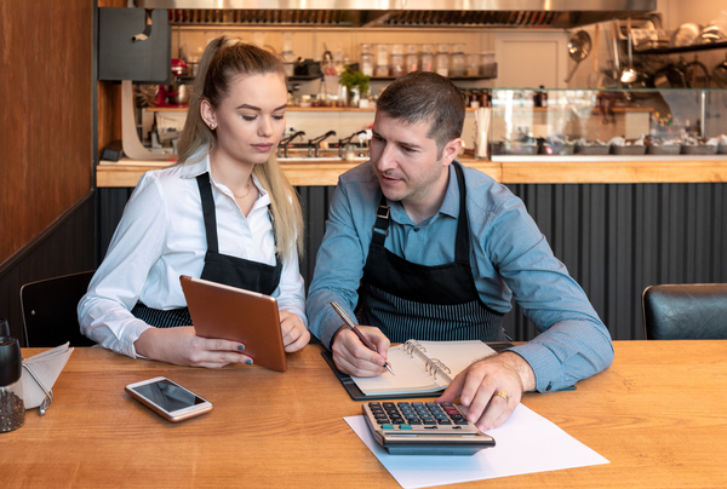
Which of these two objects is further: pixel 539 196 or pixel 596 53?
pixel 596 53

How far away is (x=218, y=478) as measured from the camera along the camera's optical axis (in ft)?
2.76

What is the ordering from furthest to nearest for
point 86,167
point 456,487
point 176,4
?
point 176,4 > point 86,167 > point 456,487

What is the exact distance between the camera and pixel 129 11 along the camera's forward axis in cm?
325

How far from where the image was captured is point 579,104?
333 centimetres

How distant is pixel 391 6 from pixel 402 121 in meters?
3.55

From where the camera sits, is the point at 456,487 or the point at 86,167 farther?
the point at 86,167

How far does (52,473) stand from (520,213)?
112cm

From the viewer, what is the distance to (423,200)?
168cm

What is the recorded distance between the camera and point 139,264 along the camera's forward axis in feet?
4.94

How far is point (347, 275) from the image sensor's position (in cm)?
168

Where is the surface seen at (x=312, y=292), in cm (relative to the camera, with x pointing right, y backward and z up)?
(-13, -165, -12)

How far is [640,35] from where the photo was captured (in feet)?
21.7

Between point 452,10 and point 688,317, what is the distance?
359 cm

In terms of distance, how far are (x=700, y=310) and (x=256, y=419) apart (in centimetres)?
118

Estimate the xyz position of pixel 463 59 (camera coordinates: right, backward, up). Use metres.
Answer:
(1.02, -6.80, 1.88)

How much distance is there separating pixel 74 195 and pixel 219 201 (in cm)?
121

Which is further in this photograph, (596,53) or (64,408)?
(596,53)

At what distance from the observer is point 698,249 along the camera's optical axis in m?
3.38

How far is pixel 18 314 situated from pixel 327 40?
18.7ft

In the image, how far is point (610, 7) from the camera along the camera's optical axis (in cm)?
462

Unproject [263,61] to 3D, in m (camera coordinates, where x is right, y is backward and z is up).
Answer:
(-0.24, -1.59, 0.44)

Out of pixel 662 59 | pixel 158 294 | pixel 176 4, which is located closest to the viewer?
pixel 158 294
